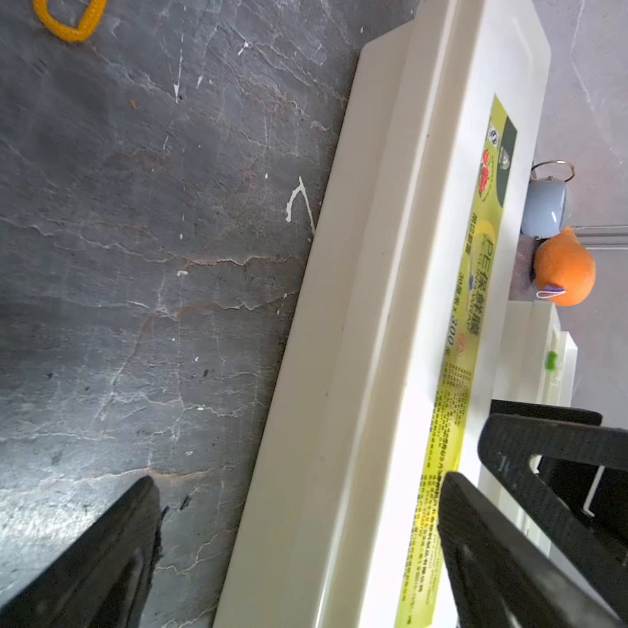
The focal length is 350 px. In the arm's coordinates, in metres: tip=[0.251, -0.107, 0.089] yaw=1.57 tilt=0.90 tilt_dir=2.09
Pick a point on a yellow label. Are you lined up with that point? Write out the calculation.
Yellow label: pixel (421, 583)
Where the gripper would land, going straight down: (162, 418)
Gap right in the picture: about 0.077 m
Gap up in the picture: about -0.071 m
Picture right, in the arm's axes = (cos(yaw), sin(yaw)) = (cos(1.57), sin(1.57)) = (0.001, 1.000)
Picture up, in the arm's axes = (-sin(yaw), cos(yaw)) = (-1.000, 0.001)
Move = gap right * picture right + gap up * picture up = 0.077 * (0.001, 1.000) + (-0.071) * (-1.000, 0.001) = (0.071, 0.077) m
Goal = tip + move = (0.251, -0.107) + (0.071, 0.077) = (0.322, -0.030) m
Length of the move = sqrt(0.071^2 + 0.077^2) = 0.105 m
Lined up (within 0.02 m)? 0.105 >= 0.02, so no
